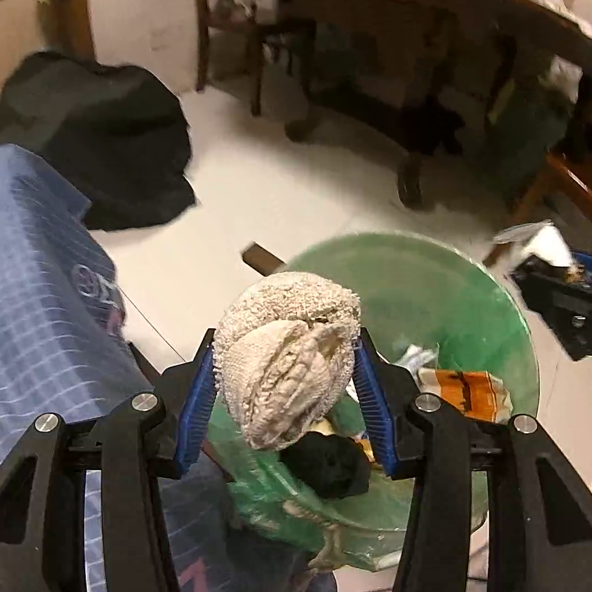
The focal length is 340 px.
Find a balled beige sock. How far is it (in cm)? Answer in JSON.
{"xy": [288, 359], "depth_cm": 8.9}
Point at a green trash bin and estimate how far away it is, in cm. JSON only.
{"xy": [466, 292], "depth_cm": 27.9}
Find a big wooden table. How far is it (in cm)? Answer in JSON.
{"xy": [427, 14], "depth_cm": 54.8}
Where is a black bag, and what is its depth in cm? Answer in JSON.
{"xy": [93, 148], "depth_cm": 86.1}
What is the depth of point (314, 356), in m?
0.092
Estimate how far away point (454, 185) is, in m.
1.143
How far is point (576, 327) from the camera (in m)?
0.099
